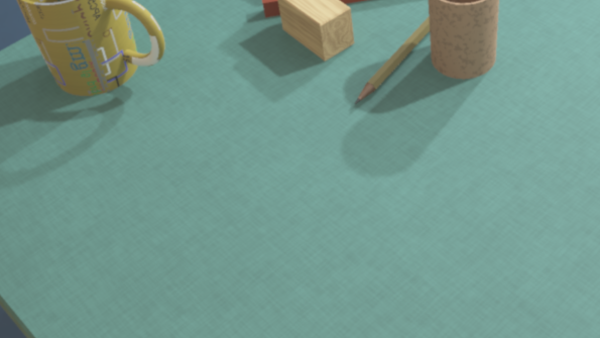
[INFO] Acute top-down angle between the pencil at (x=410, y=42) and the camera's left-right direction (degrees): 53
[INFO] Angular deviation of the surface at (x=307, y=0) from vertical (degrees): 90
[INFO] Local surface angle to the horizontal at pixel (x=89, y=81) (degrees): 86
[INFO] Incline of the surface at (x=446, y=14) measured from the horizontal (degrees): 89
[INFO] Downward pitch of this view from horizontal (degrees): 47
